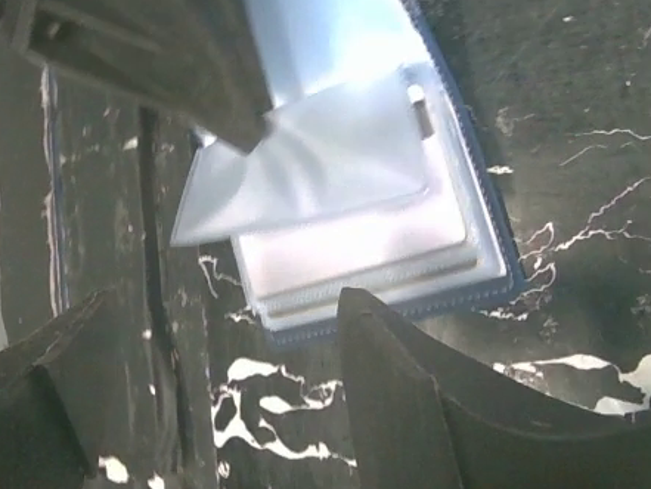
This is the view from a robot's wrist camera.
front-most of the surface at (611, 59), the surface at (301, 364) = surface at (611, 59)
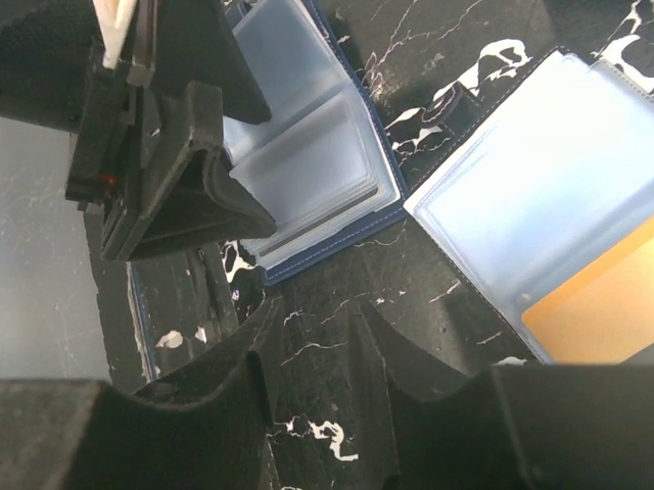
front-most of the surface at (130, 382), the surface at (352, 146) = surface at (352, 146)
